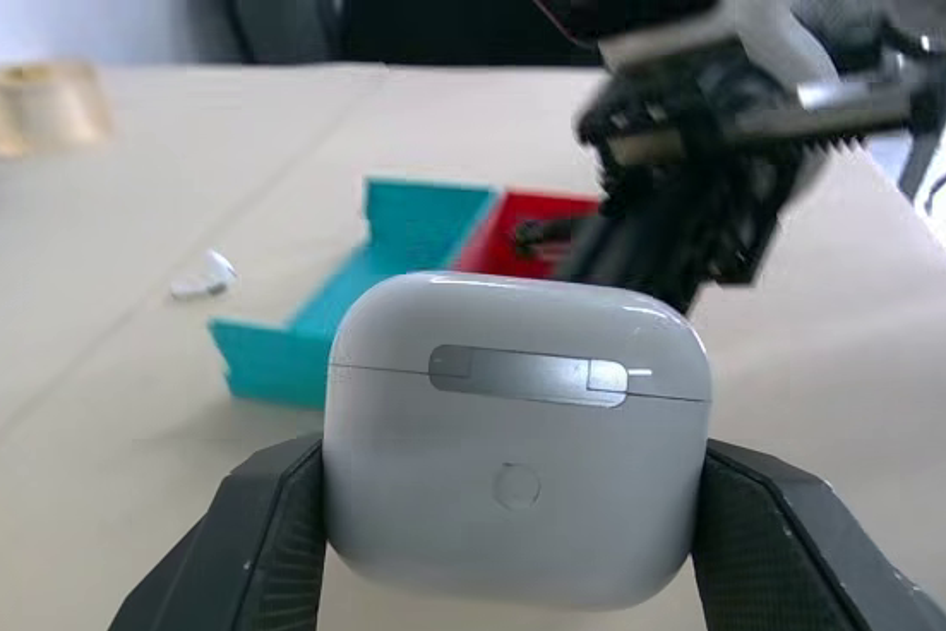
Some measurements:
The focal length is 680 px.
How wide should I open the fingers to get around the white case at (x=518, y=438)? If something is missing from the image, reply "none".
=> 5.2 cm
